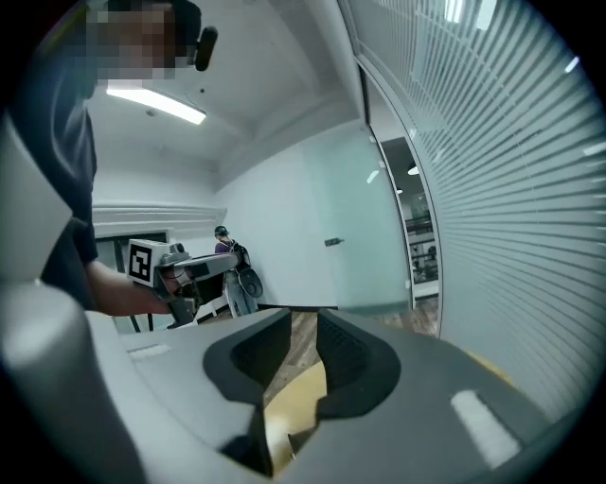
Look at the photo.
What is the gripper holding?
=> The gripper doesn't appear to be holding anything; its black jaws are open.
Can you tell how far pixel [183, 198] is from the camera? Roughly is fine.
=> approx. 2.1 metres
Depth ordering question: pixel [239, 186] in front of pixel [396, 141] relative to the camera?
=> nope
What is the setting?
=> It is an indoor room with white walls, a wood-look floor, and a glass partition with blinds.
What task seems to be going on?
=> People handling hand-held grippers, perhaps to record demonstrations
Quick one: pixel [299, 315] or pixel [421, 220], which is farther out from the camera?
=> pixel [299, 315]
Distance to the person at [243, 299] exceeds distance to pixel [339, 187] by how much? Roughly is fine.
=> approx. 0.4 metres
